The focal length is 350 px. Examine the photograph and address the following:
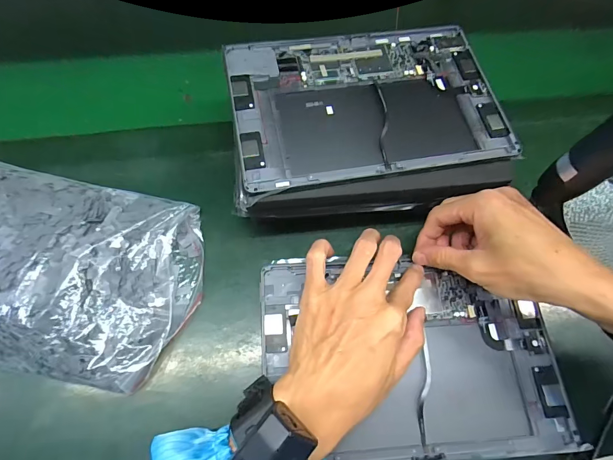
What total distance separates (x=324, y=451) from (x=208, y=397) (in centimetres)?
12.5

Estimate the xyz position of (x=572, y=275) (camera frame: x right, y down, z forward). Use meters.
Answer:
(0.183, 0.031, 0.243)

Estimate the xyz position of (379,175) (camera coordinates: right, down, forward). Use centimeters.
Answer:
(6.3, -4.7, 30.8)

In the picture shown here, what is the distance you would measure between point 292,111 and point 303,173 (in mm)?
68

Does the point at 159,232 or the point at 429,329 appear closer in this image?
the point at 429,329

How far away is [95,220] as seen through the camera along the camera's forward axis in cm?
34.3

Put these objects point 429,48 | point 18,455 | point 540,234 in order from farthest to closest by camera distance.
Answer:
point 429,48 → point 18,455 → point 540,234

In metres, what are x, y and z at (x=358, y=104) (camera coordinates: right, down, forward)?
(0.049, -0.120, 0.338)

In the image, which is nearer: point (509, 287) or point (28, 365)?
point (509, 287)

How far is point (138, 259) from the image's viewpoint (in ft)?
1.119

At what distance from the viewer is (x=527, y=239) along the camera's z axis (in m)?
0.254

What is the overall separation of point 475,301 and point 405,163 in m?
0.145

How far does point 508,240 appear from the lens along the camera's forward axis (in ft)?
0.851

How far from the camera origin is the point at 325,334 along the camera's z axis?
261 mm

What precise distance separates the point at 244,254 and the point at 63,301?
161 millimetres

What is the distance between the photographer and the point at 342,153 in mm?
318

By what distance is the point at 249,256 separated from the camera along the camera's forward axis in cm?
36.4

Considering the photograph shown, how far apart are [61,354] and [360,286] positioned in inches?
10.07

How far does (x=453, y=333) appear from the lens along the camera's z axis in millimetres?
319

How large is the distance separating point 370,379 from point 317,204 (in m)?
0.149

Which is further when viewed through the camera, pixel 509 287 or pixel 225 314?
pixel 225 314

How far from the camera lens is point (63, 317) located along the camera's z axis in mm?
300

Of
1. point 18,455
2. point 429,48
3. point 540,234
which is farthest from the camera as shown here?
point 429,48
